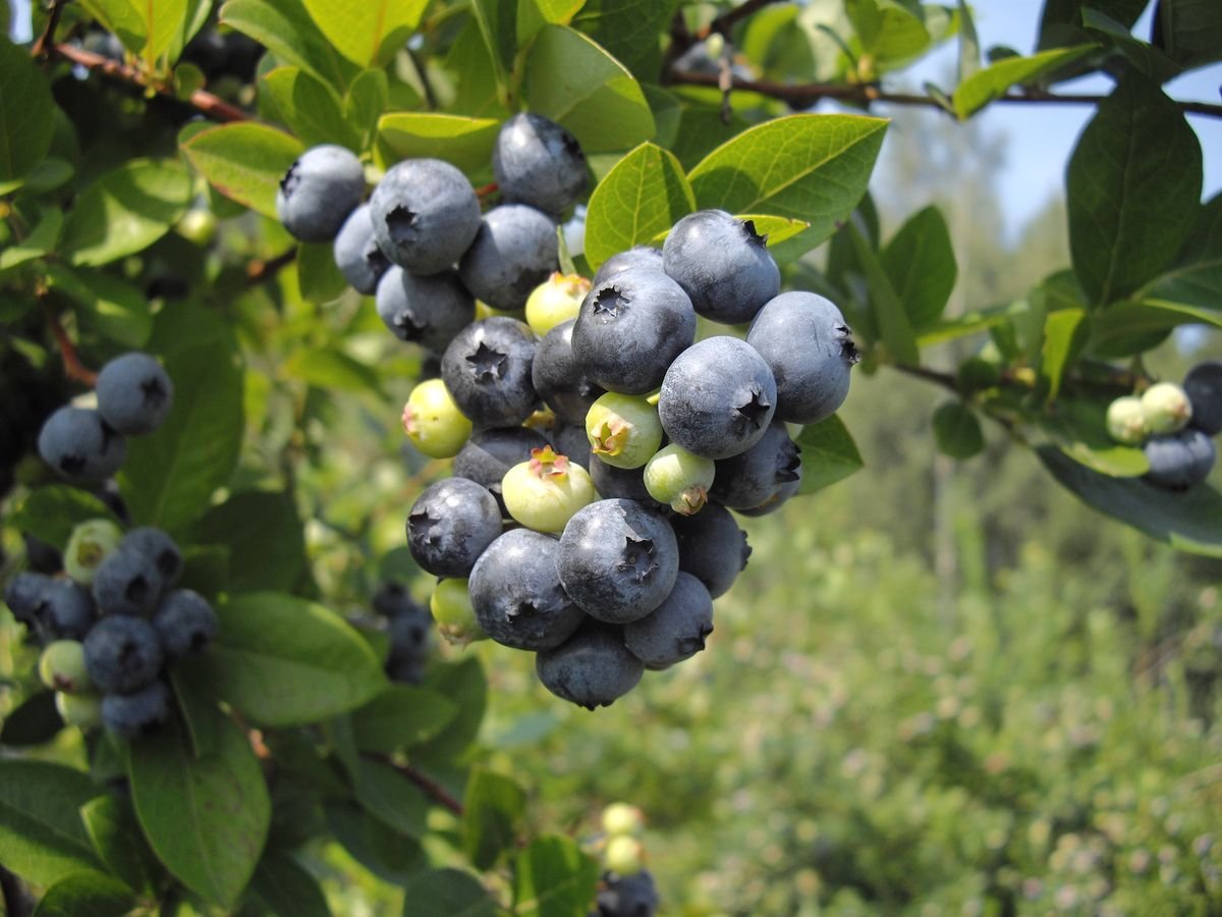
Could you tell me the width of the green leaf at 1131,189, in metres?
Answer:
About 0.022 metres, judging by the image.
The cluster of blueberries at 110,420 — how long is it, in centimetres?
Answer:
2.6 centimetres end to end.
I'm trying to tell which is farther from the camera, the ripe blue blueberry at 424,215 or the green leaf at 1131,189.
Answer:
The green leaf, it's more distant.
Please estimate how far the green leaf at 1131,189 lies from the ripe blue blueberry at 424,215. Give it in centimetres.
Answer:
Looks like 12.0 centimetres.
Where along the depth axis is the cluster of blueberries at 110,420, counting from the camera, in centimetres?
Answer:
I'd estimate 22.5 centimetres.
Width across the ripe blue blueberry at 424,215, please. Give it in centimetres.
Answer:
1.5 centimetres
